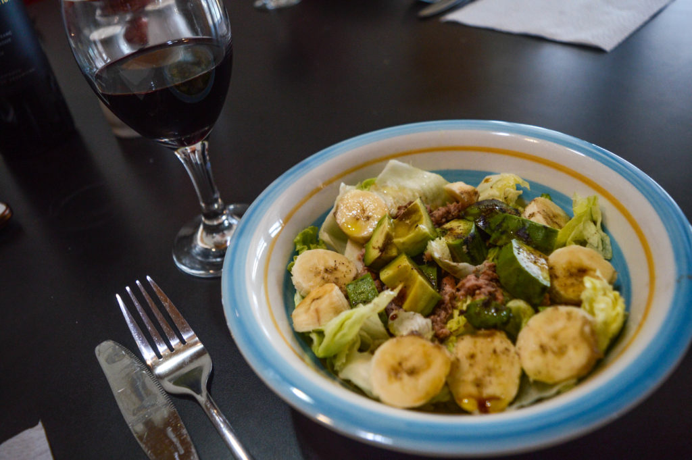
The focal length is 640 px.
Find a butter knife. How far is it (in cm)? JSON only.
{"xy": [145, 405], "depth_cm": 30.9}
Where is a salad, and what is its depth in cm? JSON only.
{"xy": [457, 292], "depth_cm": 31.4}
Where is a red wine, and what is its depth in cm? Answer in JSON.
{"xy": [169, 88], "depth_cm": 34.6}
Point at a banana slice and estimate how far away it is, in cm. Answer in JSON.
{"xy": [558, 344], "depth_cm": 26.4}
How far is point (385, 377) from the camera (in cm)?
26.6
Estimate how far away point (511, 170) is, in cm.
36.5
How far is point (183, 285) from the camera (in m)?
0.395
